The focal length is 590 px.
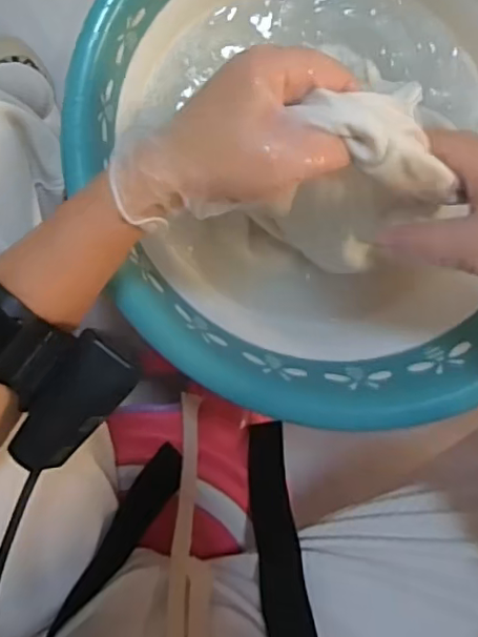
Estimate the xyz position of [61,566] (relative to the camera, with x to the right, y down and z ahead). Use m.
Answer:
(-0.118, 0.150, 0.421)

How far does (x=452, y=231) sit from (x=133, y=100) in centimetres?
25.5

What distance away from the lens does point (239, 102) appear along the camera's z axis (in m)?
0.265

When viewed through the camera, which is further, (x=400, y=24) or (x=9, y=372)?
(x=400, y=24)

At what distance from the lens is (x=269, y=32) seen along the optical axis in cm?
45.3

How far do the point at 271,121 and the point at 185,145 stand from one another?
0.042 meters

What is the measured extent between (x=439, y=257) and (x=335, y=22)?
9.66 inches

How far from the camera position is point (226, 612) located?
44.0 centimetres

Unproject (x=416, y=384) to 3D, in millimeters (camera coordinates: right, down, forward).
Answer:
(112, 34, 432)

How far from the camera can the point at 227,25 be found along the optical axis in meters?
0.456

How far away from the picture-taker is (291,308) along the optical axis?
53.0cm

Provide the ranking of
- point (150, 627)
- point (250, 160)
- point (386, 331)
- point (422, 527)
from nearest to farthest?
1. point (250, 160)
2. point (150, 627)
3. point (422, 527)
4. point (386, 331)

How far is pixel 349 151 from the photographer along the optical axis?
276 mm

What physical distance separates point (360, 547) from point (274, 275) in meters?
0.194

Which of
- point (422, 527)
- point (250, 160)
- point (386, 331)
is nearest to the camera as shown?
point (250, 160)

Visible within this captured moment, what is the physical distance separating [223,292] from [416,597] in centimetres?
22.8

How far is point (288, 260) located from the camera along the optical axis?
504 millimetres

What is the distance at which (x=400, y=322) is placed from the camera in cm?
54.3

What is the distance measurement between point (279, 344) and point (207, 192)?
262 mm

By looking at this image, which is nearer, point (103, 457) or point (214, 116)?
point (214, 116)

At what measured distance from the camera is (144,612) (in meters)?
0.424

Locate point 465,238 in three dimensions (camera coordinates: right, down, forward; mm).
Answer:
(115, -46, 326)
